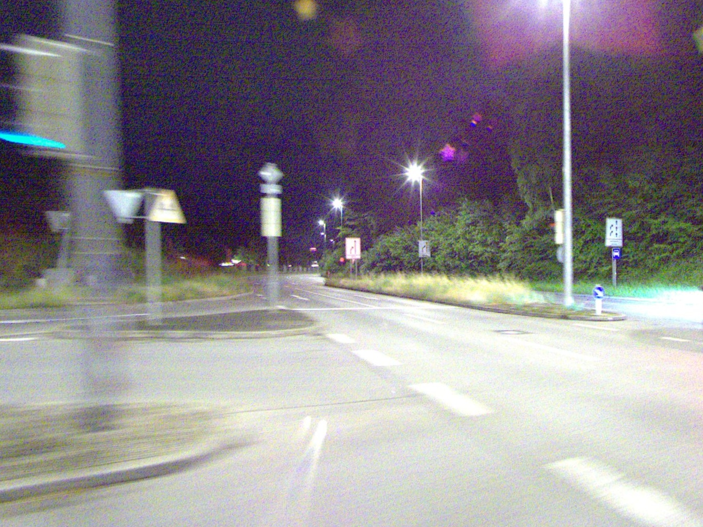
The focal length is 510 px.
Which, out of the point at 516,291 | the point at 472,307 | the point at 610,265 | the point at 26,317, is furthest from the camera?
the point at 610,265

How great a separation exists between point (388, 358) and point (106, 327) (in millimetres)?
4802

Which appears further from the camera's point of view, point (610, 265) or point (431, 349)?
point (610, 265)

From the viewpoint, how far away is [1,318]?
1417 cm

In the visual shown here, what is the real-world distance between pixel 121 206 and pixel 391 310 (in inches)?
340

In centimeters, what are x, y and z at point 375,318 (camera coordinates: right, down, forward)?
(70, 148, 1445)

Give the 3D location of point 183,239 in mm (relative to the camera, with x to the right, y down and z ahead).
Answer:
(-22368, -3079, 72034)

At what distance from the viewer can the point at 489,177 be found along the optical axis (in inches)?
2083

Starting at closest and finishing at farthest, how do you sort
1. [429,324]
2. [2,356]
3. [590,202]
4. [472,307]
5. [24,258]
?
1. [2,356]
2. [429,324]
3. [472,307]
4. [24,258]
5. [590,202]

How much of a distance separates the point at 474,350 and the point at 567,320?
6143 mm

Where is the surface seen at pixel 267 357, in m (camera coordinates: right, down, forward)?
(-1.35, 1.48, 8.60)

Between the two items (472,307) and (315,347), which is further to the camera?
(472,307)

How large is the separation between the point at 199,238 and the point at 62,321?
2371 inches

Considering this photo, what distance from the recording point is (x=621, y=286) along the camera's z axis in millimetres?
27339

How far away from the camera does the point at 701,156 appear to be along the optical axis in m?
27.0

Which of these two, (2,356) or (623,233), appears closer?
(2,356)

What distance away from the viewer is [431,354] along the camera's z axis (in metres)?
8.84

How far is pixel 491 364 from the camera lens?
26.1 feet

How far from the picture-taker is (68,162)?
4288 mm

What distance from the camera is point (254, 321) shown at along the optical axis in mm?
12394

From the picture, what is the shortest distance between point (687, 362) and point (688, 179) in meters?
25.0

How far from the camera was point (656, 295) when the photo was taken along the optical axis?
81.4 feet

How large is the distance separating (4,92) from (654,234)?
34675 mm
